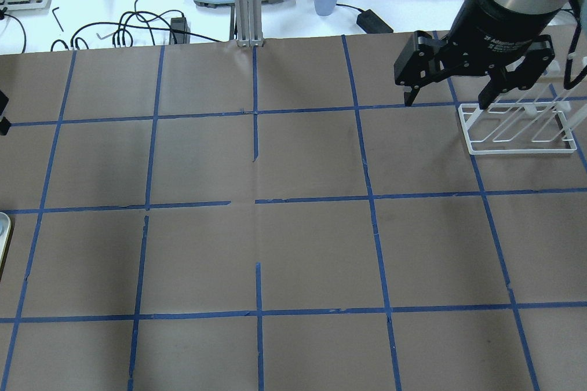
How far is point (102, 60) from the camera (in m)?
1.086
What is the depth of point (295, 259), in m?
0.827
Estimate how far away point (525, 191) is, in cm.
86.0
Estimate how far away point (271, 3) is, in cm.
122.5
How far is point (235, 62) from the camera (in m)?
1.050
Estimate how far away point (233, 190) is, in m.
0.900
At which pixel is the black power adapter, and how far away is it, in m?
(367, 21), 1.164 m
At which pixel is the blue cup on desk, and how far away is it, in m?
(323, 7), 1.183 m
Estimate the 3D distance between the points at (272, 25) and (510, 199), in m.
0.800
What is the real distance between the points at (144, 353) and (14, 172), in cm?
53.6
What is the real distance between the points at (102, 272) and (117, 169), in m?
0.245
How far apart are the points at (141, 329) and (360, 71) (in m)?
0.794
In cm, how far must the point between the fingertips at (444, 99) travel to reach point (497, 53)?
13.2
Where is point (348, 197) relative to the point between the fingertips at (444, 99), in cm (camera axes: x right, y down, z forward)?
-3.2, 11.5, 36.1
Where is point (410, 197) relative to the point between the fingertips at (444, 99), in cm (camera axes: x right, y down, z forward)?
9.9, 11.5, 35.5
